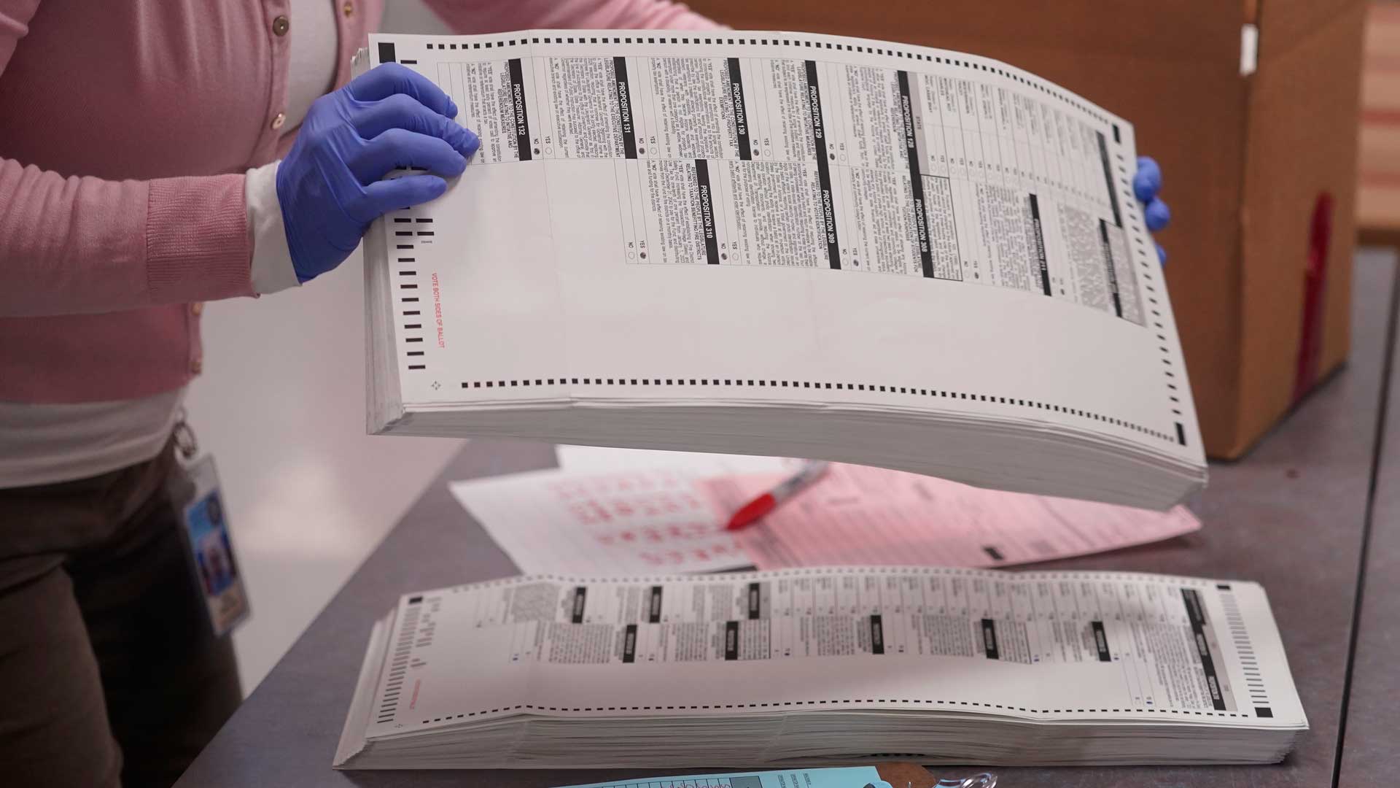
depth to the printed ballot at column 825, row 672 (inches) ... 44.6
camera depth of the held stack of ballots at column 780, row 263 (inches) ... 42.5
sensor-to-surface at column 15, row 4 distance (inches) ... 41.0
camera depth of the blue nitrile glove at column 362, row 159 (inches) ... 40.7
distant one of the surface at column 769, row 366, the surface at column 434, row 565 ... surface at column 434, row 565
